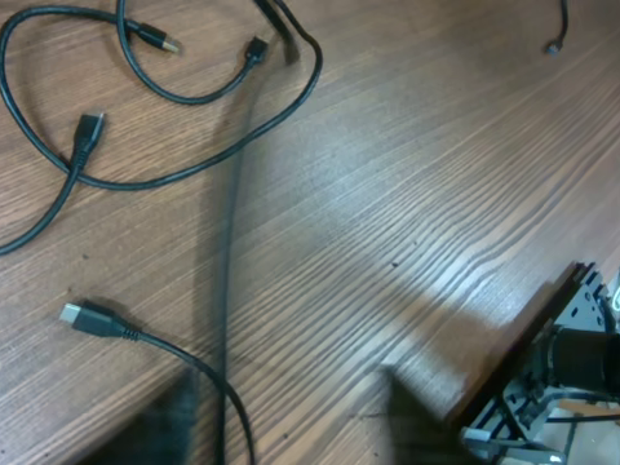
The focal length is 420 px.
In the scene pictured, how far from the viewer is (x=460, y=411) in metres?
0.43

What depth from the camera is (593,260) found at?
0.57 metres

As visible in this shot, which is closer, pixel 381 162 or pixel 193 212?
pixel 193 212

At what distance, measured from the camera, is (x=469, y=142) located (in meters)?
0.48

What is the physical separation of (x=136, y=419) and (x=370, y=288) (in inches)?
8.65

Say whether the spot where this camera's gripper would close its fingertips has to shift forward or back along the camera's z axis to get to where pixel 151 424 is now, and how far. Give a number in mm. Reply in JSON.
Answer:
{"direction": "back", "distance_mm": 33}

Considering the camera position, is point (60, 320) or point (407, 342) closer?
point (60, 320)

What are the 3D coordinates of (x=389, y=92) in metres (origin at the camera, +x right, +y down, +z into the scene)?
(0.081, -0.143, 0.430)

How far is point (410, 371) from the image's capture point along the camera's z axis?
403 mm

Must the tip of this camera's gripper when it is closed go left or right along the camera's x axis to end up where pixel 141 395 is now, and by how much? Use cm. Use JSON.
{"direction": "left", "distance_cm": 11.4}

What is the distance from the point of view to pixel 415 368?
40.7 centimetres

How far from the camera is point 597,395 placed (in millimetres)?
436

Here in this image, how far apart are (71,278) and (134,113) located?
5.03 inches

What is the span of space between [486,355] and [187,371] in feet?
1.05

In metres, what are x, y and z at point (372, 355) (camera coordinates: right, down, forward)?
(0.057, 0.113, 0.385)

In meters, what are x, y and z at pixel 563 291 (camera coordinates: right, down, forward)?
(0.314, 0.073, 0.526)

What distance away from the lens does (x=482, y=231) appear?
18.66 inches

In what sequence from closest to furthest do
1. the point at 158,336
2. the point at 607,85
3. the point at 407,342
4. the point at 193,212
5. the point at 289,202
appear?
the point at 158,336 → the point at 193,212 → the point at 289,202 → the point at 407,342 → the point at 607,85

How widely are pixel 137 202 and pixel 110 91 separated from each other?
3.30 inches

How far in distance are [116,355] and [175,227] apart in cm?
9.8

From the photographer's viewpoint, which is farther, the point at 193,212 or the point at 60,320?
the point at 193,212

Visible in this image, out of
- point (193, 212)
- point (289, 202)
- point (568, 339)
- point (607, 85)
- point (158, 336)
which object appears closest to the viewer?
point (158, 336)

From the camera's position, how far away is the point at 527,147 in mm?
531

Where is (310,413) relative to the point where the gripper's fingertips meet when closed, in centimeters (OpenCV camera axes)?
(0.4, 11.8, 25.4)

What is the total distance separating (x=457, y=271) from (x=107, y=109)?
0.36 meters

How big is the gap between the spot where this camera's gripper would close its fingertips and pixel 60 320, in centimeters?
23.9

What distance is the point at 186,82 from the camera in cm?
32.9
